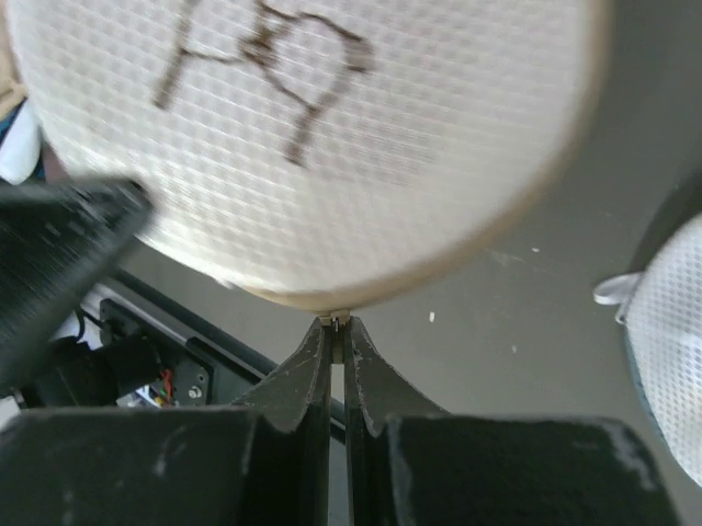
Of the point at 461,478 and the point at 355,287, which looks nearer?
the point at 461,478

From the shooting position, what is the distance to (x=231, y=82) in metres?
0.114

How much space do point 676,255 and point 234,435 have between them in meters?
0.252

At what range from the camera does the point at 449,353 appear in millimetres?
325

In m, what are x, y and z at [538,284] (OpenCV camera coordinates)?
(0.122, 0.012, 0.280)

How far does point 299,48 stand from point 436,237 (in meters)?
0.064

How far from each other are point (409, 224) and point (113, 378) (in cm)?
44.4

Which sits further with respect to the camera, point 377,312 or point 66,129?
point 377,312

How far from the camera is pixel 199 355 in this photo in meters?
0.473

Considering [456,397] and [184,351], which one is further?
[184,351]

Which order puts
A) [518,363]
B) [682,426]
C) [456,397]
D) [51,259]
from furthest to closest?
[456,397], [518,363], [682,426], [51,259]

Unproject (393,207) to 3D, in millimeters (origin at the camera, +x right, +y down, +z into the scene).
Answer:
(12, -17, 124)

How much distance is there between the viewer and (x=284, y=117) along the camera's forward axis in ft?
0.389

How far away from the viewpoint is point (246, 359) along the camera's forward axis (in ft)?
1.471

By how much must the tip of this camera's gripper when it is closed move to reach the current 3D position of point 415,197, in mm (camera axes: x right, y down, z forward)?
(22, -40, -26)

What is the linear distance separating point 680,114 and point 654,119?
0.037ft

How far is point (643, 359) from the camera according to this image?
0.773ft

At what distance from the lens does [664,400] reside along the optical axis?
0.743 ft

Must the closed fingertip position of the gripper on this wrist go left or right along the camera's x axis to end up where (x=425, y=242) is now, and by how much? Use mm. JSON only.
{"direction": "right", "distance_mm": 25}

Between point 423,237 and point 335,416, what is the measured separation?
61mm

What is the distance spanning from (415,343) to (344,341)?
0.749 ft

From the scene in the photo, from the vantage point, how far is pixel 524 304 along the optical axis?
0.943 ft

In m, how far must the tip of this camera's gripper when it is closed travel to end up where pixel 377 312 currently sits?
0.202

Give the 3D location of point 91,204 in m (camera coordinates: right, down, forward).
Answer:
(-0.068, -0.016, 0.112)

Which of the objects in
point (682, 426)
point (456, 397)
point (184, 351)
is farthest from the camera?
point (184, 351)

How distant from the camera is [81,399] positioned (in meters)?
0.410

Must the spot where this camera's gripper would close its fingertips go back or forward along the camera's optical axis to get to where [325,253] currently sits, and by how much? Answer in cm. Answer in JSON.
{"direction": "back", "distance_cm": 1.9}
